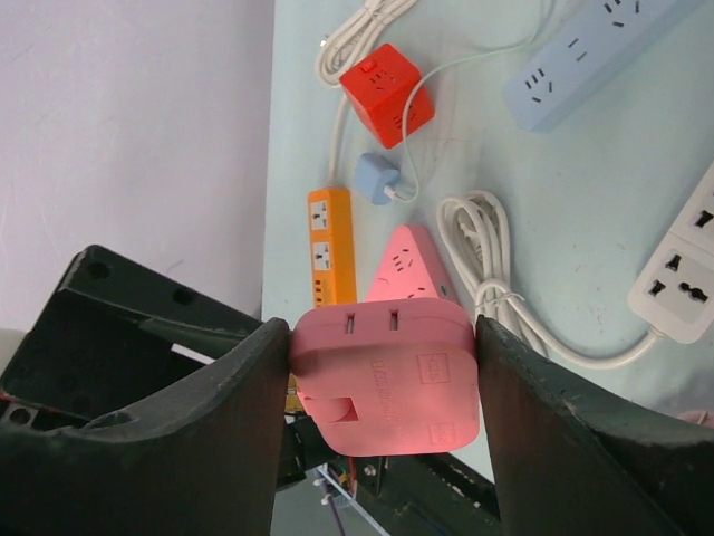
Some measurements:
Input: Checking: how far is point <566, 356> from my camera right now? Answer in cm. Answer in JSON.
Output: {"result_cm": 36.7}
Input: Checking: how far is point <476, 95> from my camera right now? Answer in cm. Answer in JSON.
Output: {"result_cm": 42.6}
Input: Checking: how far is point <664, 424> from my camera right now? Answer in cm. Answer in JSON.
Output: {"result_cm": 6.5}
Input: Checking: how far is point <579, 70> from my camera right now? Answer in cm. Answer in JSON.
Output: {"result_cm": 32.1}
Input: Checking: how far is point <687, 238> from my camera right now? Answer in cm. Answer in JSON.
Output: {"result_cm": 27.3}
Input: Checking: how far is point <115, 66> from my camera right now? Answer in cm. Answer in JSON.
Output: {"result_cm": 66.8}
